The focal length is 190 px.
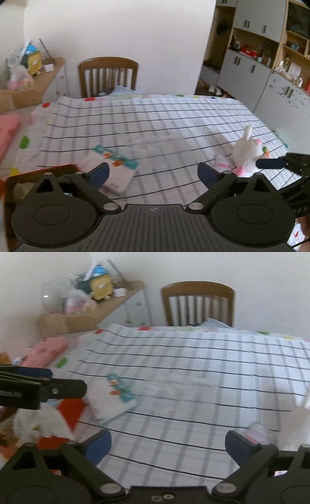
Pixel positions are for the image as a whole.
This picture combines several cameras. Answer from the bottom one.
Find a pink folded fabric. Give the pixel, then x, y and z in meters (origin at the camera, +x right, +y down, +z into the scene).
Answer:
[48,350], at (-0.392, -0.104, 0.635)

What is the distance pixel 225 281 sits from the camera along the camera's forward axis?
101.6 cm

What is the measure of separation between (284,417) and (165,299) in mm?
1031

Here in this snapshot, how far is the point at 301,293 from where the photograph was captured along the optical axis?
2.852ft

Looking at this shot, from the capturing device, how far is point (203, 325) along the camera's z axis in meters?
1.04

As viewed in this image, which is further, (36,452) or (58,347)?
(58,347)

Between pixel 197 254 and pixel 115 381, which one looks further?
pixel 197 254

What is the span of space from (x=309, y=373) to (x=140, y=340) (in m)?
0.47

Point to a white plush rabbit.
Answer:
(309, 429)

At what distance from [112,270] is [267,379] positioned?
117.7 centimetres

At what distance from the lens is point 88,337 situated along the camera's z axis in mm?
678

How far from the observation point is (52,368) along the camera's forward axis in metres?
0.57

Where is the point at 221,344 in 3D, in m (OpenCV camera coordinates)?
(0.177, -0.092, 0.494)

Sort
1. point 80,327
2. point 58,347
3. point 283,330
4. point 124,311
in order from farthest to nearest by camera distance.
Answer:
point 283,330
point 124,311
point 80,327
point 58,347

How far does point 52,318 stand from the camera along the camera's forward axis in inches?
29.53

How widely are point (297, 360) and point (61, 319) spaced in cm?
84.4

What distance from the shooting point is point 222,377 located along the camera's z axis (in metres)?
0.39

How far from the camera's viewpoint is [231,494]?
1.95 inches

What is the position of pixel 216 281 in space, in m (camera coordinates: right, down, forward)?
(0.360, -0.591, 1.031)
